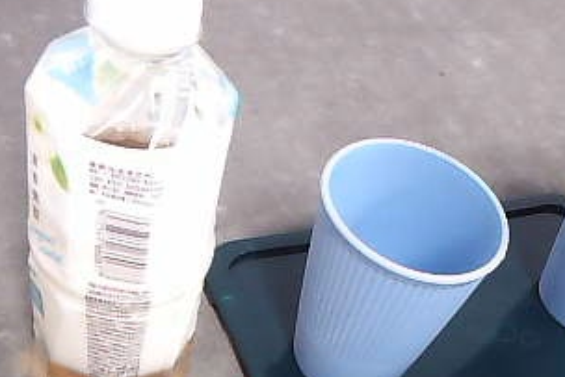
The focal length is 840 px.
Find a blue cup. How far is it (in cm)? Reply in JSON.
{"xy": [411, 229], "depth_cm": 40.1}
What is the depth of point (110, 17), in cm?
22.9
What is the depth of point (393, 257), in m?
0.412
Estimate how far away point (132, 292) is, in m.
0.284
